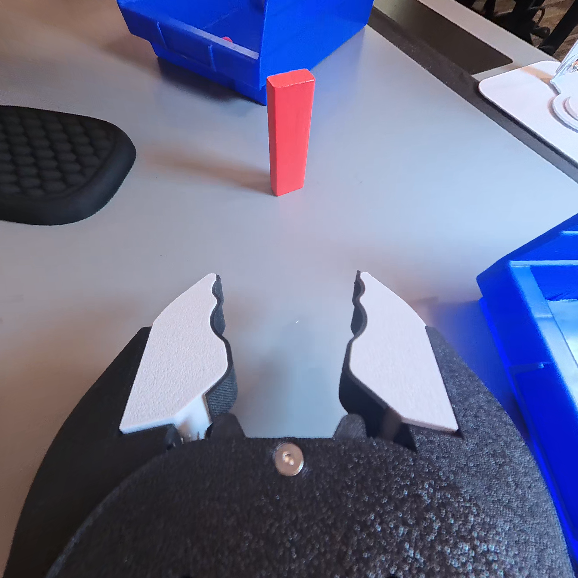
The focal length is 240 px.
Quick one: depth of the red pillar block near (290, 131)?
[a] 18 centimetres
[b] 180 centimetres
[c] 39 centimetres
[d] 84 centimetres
[a]

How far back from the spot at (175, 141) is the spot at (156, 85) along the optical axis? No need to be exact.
4 centimetres

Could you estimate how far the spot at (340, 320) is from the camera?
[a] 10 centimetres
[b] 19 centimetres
[b]

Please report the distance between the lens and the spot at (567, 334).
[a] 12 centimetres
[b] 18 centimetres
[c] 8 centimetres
[b]

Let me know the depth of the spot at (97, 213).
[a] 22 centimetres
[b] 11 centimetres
[a]

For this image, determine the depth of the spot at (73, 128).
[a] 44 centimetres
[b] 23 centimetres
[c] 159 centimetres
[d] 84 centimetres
[b]

